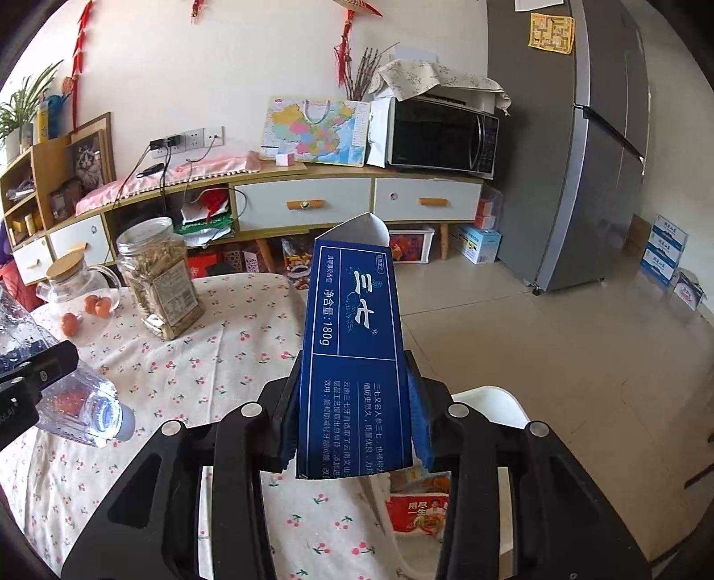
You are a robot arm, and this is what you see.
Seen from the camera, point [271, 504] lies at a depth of 0.172 metres.
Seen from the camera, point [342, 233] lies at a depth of 0.151 metres.
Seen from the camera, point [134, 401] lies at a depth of 0.227 metres.
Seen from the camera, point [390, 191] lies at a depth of 0.947 metres.
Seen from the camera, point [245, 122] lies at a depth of 0.901 metres.
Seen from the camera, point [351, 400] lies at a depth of 0.092 metres.
